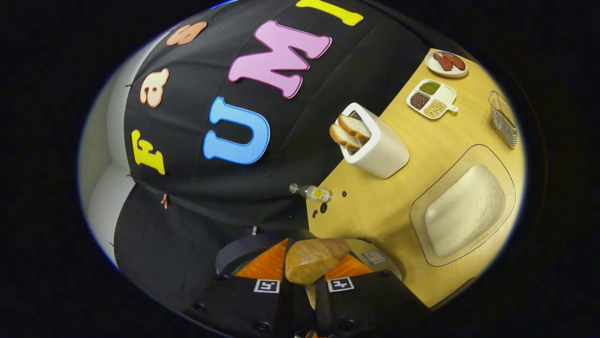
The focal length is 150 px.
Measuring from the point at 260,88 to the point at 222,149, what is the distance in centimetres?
34.3

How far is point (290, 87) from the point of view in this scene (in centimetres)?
47.4

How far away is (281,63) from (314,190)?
1.882 ft

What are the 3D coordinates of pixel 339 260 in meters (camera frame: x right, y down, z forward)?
(0.024, 0.062, 0.077)

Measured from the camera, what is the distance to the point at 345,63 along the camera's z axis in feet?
1.360

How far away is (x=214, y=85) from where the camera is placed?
1.375 feet

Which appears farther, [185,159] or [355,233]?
[185,159]

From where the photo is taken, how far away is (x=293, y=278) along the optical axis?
0.217ft

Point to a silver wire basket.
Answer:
(504, 119)

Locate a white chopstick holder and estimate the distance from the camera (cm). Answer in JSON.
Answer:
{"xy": [379, 150], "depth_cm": 30.3}

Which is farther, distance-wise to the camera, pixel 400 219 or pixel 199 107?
pixel 199 107

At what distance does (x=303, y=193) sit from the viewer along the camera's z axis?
0.583 metres

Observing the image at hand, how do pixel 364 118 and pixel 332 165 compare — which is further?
pixel 332 165

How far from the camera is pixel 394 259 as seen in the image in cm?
27.9

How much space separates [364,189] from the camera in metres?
0.489

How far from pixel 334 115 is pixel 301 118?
5.43 inches

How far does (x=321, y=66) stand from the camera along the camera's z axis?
16.76 inches

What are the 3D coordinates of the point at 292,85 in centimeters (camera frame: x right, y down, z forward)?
(-3.2, -36.6, 47.1)

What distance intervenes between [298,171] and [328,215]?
27.0cm
